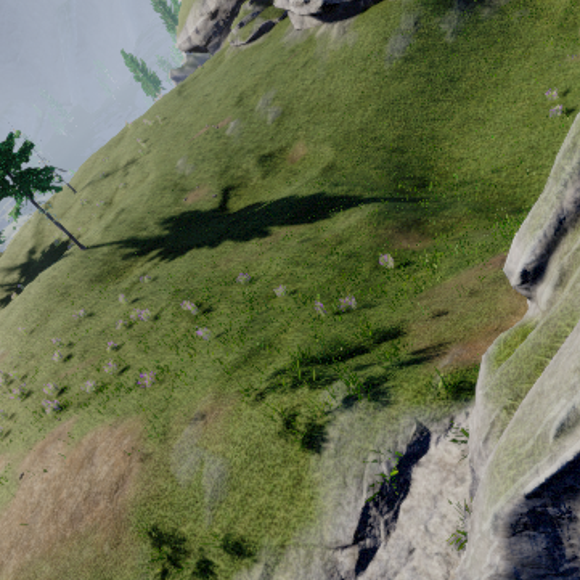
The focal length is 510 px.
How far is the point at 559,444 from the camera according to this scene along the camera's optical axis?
457 centimetres

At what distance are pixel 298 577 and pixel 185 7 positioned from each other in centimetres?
6036

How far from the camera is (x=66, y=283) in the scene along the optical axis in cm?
3358

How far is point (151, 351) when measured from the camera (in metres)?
22.4

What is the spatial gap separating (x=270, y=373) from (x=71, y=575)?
26.5 feet

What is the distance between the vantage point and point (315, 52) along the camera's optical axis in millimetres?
38131

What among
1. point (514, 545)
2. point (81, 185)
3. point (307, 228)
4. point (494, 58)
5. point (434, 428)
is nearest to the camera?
point (514, 545)

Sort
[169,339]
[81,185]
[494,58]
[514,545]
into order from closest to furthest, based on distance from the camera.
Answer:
[514,545]
[169,339]
[494,58]
[81,185]

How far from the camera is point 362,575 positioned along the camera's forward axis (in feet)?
32.4

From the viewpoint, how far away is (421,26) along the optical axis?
1302 inches

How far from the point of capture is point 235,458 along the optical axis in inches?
516

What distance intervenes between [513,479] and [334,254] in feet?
59.1

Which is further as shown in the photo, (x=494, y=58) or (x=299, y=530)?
(x=494, y=58)

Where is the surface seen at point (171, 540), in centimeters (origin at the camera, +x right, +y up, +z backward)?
(-314, -664, -1320)

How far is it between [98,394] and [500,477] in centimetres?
1896

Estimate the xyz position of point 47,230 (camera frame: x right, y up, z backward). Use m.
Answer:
(-22.90, 5.47, -48.88)

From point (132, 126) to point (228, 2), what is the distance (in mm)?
15351

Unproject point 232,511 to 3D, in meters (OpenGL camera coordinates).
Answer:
(-1.45, -5.55, -12.51)

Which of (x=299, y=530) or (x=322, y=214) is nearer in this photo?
(x=299, y=530)

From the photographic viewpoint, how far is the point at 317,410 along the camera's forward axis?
1228 cm

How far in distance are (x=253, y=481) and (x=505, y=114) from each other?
23224mm

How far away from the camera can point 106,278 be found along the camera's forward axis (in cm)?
3245

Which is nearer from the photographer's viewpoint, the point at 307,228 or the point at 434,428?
the point at 434,428
